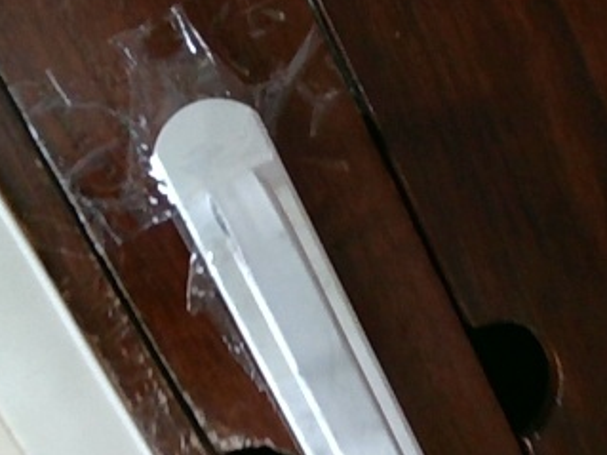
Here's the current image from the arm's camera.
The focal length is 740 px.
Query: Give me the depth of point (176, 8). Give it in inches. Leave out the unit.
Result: 8
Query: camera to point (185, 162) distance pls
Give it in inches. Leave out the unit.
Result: 8
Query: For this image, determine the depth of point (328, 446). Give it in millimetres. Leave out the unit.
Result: 197
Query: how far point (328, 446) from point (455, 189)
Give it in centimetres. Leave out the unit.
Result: 8
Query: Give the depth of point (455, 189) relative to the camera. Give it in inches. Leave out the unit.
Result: 8
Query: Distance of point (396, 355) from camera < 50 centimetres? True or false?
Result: true
